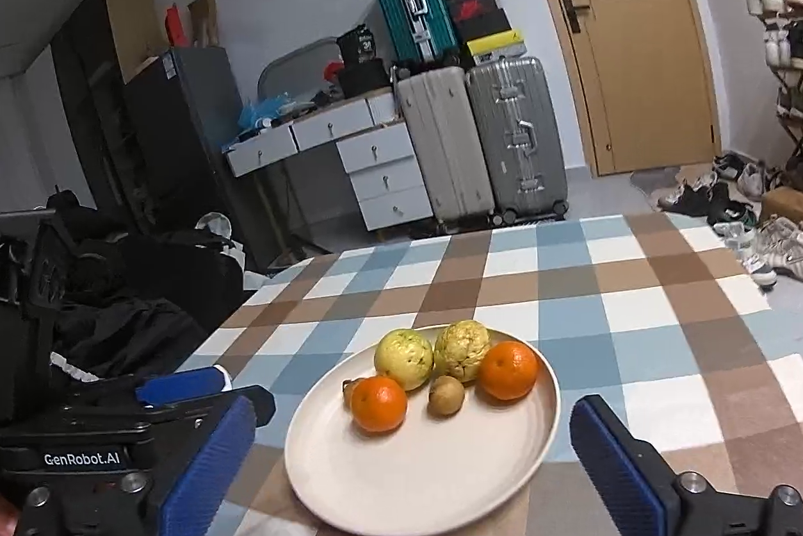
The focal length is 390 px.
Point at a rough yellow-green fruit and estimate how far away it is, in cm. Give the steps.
Position in the image: (403, 356)
Edge pixels: (380, 341), (430, 373)
Span in pixels = √((430 - 380)² + (373 - 341)²) = 59 px
Physical span ≈ 4.8 cm
Depth = focal length × physical span / span in pixels = 390 × 4.8 / 59 = 31.7 cm
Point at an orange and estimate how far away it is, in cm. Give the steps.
Position in the image: (510, 367)
Edge pixels: (491, 395), (527, 346)
Span in pixels = √((527 - 491)² + (395 - 346)²) = 61 px
Physical span ≈ 4.5 cm
Depth = focal length × physical span / span in pixels = 390 × 4.5 / 61 = 28.8 cm
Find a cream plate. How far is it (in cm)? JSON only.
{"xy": [428, 477], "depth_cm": 24.8}
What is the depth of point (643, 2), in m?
1.45
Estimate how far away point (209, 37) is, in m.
1.94
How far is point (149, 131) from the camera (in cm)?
186.7
